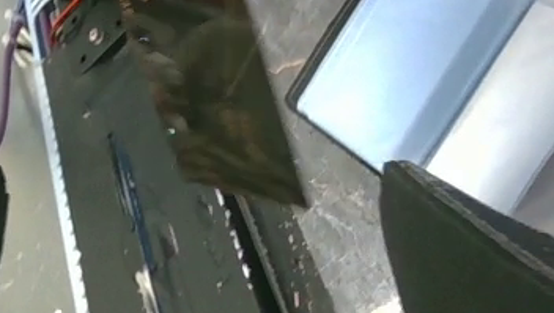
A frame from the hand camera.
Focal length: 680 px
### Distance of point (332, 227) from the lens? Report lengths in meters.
That's 0.318 m.

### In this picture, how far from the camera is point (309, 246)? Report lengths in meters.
About 0.323 m from the camera.

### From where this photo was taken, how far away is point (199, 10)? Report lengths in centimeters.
Estimated at 16.8 cm.

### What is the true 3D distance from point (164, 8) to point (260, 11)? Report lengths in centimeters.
Around 21.4 cm, point to point.

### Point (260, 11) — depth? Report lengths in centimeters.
Approximately 38.0 cm.

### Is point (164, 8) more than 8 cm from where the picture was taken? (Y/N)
Y

